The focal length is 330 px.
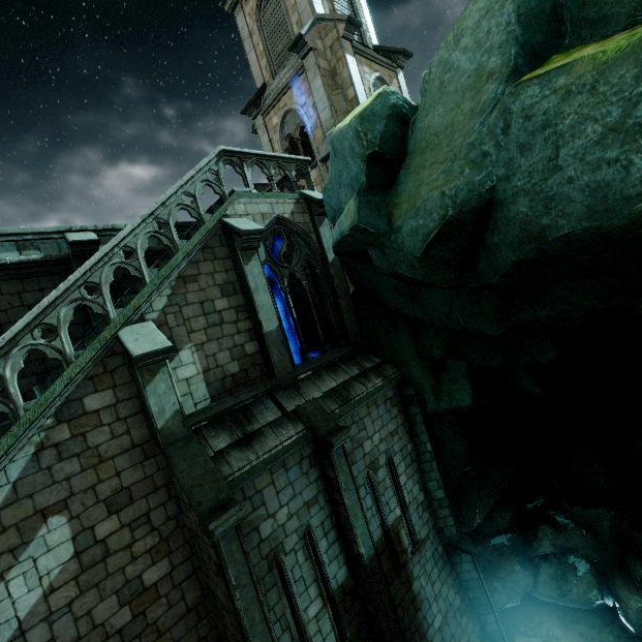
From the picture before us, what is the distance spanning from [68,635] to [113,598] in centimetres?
71

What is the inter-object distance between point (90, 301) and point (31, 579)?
4.84m

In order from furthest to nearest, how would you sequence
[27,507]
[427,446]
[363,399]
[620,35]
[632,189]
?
[427,446] > [363,399] > [27,507] > [620,35] > [632,189]

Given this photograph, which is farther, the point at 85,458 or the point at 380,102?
the point at 85,458

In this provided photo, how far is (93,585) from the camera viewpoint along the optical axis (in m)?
5.94

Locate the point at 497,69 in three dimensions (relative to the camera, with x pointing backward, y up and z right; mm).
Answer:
(-4218, 3176, 2233)

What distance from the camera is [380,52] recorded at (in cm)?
1691

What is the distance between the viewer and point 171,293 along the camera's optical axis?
25.5 ft

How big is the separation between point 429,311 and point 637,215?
15.2ft

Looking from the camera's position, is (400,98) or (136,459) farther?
(136,459)

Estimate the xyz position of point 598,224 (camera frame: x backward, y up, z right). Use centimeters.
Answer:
(-346, 100, 288)

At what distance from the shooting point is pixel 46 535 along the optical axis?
5.65 metres

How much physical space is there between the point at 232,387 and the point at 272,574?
4.18 metres

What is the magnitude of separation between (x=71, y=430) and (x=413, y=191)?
24.9 ft

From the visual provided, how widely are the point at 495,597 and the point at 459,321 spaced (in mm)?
17041

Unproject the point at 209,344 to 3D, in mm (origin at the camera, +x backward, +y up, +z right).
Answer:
(-8170, -591, -2770)

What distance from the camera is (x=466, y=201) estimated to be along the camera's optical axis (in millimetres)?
4733

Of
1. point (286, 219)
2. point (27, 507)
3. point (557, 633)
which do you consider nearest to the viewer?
point (27, 507)

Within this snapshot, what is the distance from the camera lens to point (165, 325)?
7.58 metres

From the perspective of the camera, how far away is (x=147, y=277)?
24.3 ft

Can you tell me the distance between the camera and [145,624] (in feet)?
20.8

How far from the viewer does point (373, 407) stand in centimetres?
1021

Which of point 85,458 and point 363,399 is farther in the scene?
point 363,399
